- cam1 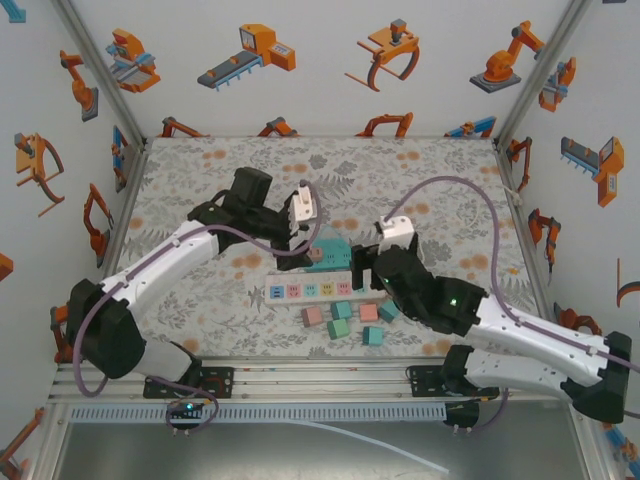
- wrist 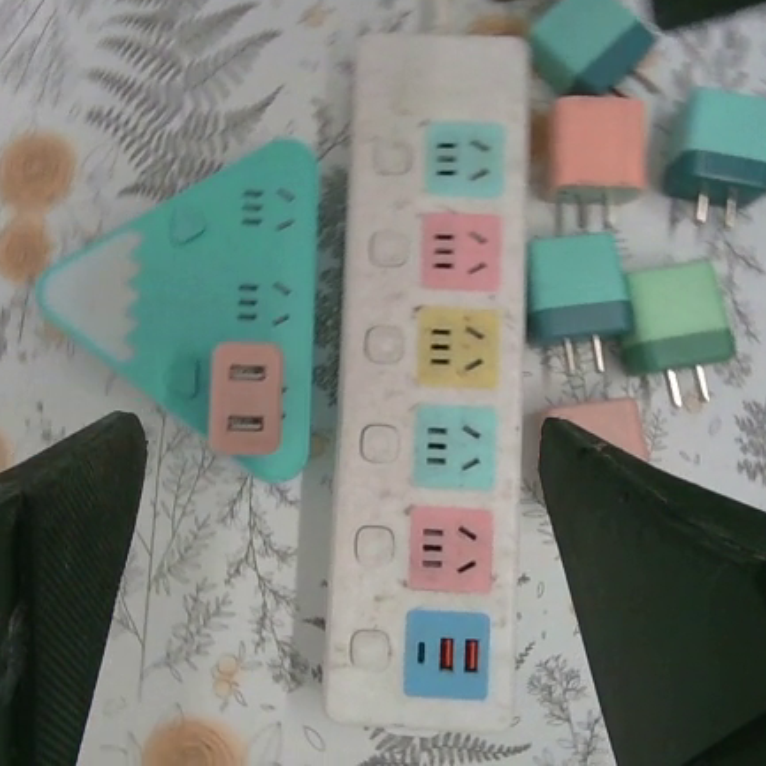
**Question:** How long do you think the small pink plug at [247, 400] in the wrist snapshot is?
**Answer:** 39 millimetres

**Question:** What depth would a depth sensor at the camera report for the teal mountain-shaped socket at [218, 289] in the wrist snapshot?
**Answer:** 295 millimetres

